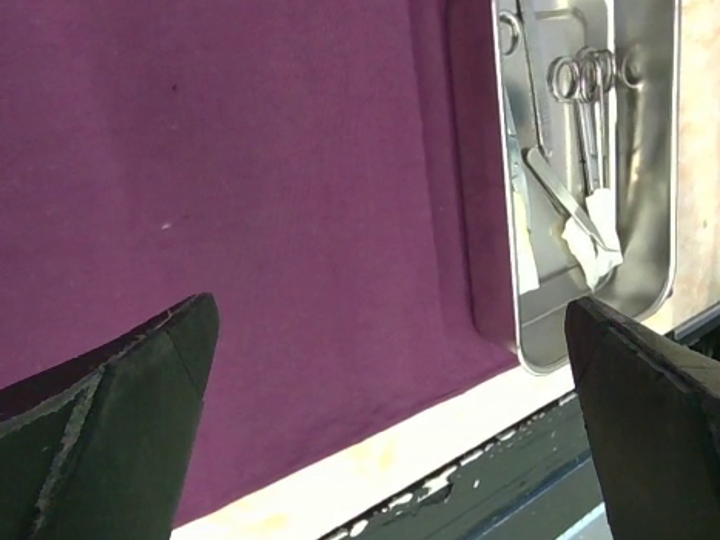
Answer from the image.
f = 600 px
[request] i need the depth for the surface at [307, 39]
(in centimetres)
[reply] ~27.8 centimetres
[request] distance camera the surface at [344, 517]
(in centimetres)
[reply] ~36.1 centimetres
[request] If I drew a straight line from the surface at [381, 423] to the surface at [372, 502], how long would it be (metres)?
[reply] ~0.053 metres
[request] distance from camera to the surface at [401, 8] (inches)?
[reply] ~11.8 inches
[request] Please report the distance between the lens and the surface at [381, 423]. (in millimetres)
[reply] ~355 millimetres
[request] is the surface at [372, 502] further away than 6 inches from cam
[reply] yes
